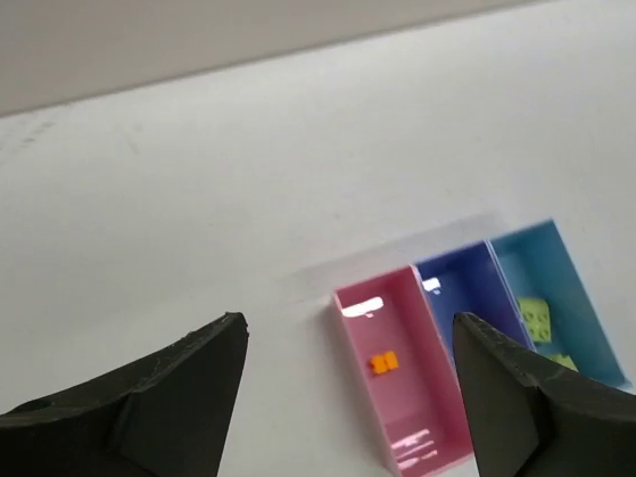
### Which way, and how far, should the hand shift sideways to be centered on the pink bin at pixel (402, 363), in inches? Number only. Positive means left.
-1.7

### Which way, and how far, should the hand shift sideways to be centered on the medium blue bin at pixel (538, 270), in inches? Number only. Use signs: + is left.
-7.4

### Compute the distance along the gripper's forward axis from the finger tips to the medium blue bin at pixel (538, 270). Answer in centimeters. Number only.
21.1

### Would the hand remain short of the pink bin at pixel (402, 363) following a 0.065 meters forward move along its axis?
Yes

